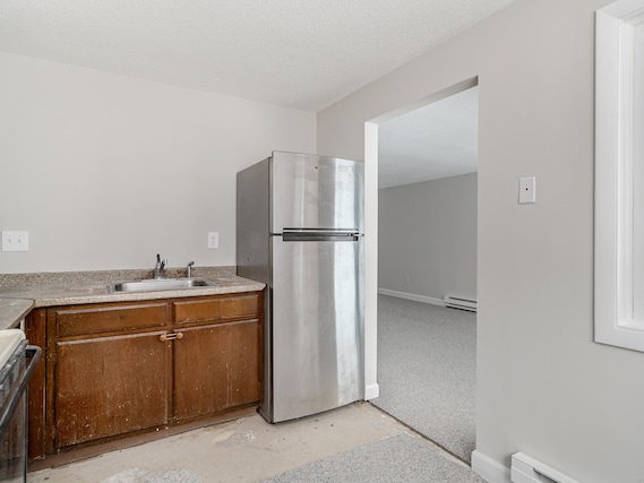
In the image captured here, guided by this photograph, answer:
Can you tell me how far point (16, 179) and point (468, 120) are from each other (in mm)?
3497

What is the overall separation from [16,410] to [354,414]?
1980 millimetres

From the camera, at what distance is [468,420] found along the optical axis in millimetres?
2316

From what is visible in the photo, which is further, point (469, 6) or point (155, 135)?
point (155, 135)

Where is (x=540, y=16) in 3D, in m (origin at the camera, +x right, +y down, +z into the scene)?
(0.95, -0.98, 1.61)

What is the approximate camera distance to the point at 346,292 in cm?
248

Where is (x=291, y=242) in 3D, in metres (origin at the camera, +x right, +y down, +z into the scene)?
(-0.19, 0.01, 2.28)

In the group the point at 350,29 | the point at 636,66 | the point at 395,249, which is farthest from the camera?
the point at 395,249

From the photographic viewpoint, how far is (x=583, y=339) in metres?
1.48

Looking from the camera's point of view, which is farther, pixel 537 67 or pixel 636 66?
pixel 537 67

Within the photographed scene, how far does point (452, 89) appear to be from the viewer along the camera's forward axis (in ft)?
6.77

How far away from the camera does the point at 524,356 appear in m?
1.67

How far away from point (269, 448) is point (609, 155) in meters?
2.11

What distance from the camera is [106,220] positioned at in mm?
2427

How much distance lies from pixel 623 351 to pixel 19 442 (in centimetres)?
202

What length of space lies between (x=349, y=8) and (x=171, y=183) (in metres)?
1.66

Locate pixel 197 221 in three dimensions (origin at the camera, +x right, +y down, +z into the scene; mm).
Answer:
(-936, -152, 2735)

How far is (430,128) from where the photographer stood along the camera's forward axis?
365cm

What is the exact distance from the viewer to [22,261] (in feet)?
7.19

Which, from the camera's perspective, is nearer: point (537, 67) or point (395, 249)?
point (537, 67)

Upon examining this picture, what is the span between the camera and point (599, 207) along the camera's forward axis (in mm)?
1415

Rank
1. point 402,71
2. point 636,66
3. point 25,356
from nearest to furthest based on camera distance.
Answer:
point 25,356 → point 636,66 → point 402,71

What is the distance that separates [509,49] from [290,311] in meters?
1.82
